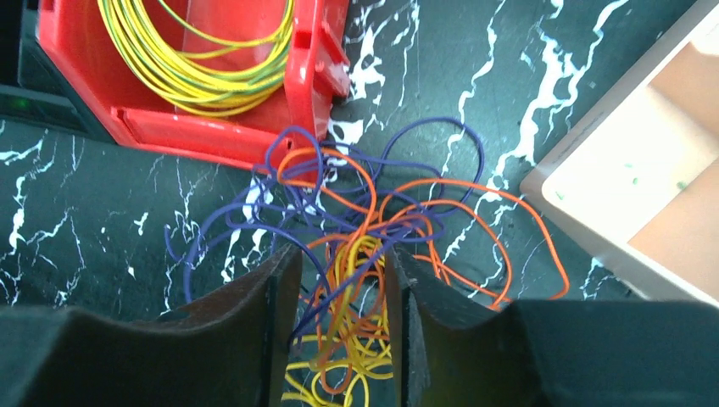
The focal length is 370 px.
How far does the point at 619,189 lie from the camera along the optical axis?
0.621 ft

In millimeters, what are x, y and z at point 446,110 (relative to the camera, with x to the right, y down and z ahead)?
(48, -54, 205)

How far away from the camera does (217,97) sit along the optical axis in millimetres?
186

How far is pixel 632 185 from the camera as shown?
188 millimetres

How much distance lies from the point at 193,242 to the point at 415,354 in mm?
207

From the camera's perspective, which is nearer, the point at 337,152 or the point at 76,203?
the point at 337,152

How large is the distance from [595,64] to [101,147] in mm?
305

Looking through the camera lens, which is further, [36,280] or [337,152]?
[36,280]

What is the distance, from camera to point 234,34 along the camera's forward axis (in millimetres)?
220

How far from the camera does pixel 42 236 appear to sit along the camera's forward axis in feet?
0.853

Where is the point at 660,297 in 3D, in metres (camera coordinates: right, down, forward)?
(0.130, 0.039, 0.157)

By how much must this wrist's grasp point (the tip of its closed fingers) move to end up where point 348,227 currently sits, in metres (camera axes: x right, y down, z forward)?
(0.001, -0.006, 0.069)

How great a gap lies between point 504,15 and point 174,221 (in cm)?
23.4

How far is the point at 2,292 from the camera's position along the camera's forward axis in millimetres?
270

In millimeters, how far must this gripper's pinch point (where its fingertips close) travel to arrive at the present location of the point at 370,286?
77

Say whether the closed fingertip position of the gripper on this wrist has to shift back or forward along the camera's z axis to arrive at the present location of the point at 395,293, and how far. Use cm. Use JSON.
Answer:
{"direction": "back", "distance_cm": 4.8}

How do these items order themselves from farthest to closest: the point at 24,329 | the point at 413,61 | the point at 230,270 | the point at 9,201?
the point at 9,201, the point at 230,270, the point at 413,61, the point at 24,329

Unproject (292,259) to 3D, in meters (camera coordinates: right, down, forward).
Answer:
(-0.023, 0.017, 0.123)

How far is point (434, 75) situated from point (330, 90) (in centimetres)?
6.3

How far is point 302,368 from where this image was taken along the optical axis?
23.0 cm

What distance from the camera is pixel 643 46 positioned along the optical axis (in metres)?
0.185

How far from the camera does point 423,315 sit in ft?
0.240

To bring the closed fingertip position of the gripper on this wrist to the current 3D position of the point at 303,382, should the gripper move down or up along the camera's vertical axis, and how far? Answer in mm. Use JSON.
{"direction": "down", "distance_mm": 93}

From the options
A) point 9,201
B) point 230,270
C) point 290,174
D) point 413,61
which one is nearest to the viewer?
point 290,174

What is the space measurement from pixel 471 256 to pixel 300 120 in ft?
0.398

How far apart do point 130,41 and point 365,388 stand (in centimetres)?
22.4

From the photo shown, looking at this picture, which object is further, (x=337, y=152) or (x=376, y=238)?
(x=337, y=152)
